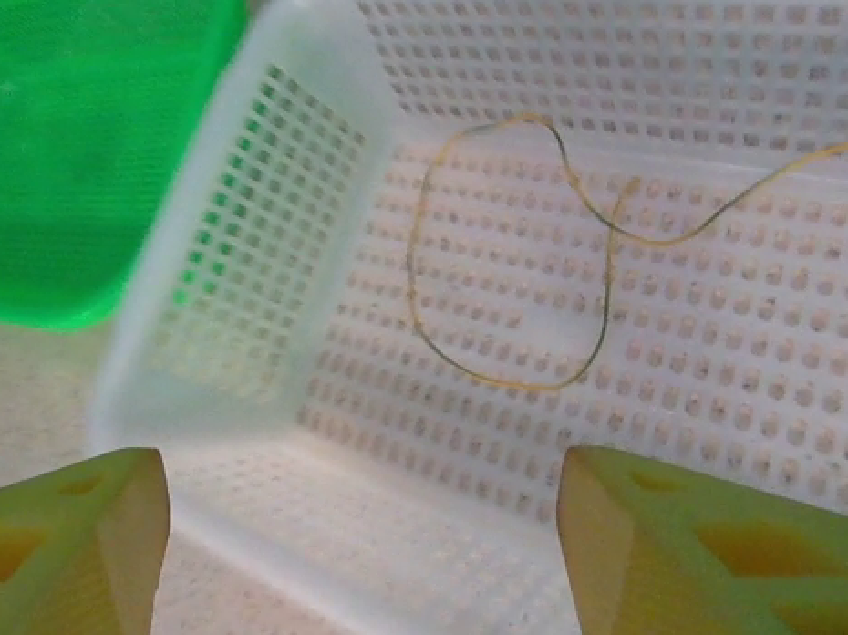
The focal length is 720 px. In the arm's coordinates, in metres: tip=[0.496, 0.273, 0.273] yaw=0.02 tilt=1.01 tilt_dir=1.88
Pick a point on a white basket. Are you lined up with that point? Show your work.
White basket: pixel (374, 480)
Going straight down, the gripper lands at: (618, 556)
Gap right in the picture: about -0.107 m
Gap up in the picture: about 0.036 m
Picture right, in the arm's axes = (cos(yaw), sin(yaw)) = (cos(0.02), sin(0.02)) = (1.000, 0.020)
Picture up, in the arm's axes = (-sin(yaw), cos(yaw)) = (-0.020, 1.000)
Move = gap right * picture right + gap up * picture up = -0.107 * (1.000, 0.020) + 0.036 * (-0.020, 1.000) = (-0.108, 0.034) m
New position = tip + move = (0.496, 0.273) + (-0.108, 0.034) = (0.388, 0.307) m
Distance to move = sqrt((-0.108)^2 + 0.034^2) = 0.113 m
Lined up (within 0.02 m)? 0.113 >= 0.02, so no
